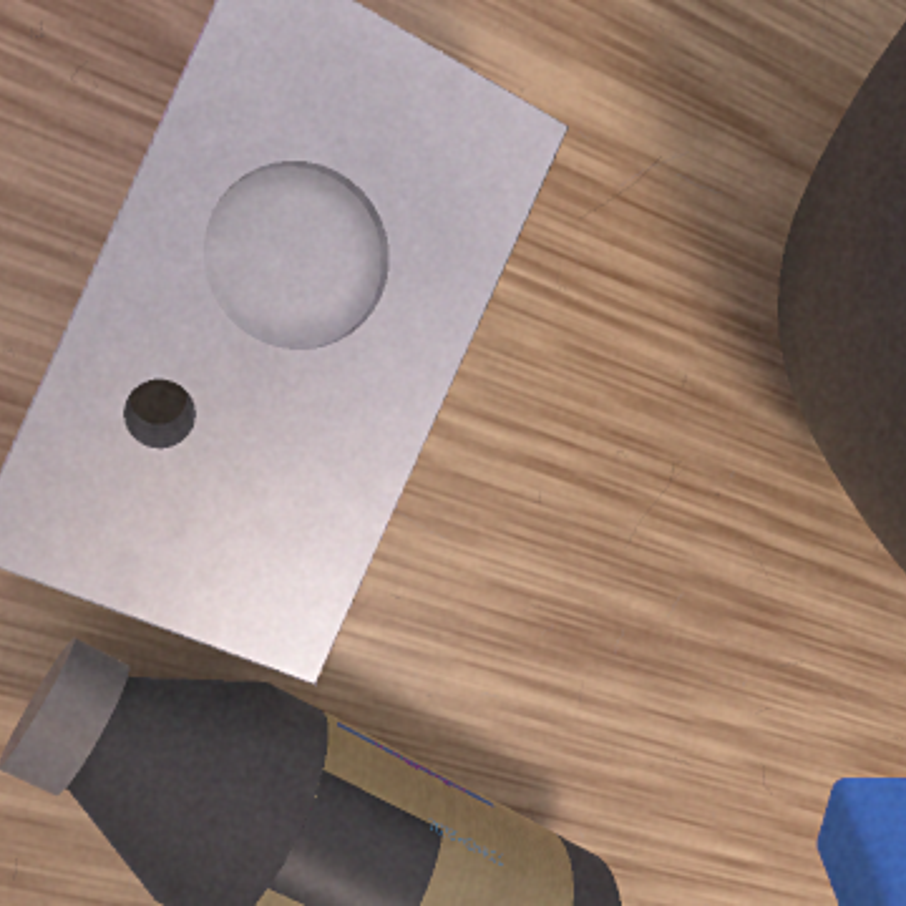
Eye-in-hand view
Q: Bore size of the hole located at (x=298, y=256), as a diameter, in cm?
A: 3.5 centimetres
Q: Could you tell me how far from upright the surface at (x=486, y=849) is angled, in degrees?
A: 39 degrees
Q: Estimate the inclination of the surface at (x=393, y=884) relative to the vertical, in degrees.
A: 74 degrees
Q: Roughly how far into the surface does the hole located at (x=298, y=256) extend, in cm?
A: 0.6 centimetres
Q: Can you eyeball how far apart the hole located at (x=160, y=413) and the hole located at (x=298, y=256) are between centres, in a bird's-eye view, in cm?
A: 3.9 centimetres
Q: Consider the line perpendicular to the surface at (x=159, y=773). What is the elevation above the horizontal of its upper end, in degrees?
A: 63 degrees
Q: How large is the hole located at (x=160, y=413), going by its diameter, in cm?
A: 1.3 centimetres
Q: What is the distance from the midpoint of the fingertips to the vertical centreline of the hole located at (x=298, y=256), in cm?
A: 6.9 centimetres
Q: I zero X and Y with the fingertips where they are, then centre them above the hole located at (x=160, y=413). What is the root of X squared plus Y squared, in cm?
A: 4.4 centimetres
